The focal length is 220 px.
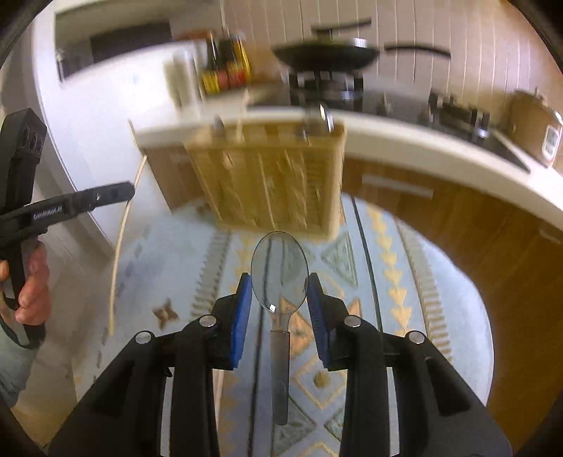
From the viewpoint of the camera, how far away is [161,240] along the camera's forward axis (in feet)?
1.067

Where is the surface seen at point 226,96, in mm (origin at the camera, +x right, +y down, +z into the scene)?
(-185, -457, 626)

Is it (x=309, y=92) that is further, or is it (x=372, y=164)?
(x=309, y=92)

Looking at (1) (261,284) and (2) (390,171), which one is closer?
(1) (261,284)

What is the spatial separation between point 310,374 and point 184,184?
575 millimetres

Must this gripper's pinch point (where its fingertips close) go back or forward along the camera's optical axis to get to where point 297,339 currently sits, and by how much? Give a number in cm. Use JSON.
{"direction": "forward", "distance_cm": 7.5}

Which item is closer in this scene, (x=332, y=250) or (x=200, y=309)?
(x=200, y=309)

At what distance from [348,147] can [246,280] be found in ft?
0.984

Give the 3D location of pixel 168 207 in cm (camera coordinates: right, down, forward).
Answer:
(-40.7, -7.7, 71.0)

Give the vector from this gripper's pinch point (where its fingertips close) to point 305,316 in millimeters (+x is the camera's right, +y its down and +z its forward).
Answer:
(27, 59, 92)

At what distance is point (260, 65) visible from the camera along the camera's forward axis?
721 mm

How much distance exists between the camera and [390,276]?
23.9 cm

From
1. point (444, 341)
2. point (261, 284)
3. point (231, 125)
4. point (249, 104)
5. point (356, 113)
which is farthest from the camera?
point (249, 104)

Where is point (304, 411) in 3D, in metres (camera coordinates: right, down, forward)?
(0.023, 0.173, 0.151)

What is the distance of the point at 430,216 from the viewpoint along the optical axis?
362mm

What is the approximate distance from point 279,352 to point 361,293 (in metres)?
0.153

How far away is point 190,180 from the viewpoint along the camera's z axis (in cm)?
55.5

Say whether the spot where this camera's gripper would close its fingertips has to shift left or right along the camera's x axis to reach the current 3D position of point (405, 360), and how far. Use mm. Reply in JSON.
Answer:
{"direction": "right", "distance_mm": 44}

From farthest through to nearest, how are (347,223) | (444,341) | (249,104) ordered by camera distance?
(249,104) > (347,223) > (444,341)

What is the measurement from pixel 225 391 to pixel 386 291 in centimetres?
21.1

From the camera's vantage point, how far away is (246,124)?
26.0 cm

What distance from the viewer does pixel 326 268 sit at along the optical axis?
0.854 ft

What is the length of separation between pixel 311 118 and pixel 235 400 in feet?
1.046

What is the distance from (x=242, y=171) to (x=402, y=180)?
0.277 metres

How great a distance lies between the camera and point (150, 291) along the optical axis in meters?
0.259

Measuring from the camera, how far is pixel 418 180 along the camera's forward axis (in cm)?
32.1

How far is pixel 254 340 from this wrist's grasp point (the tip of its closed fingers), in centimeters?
11.7
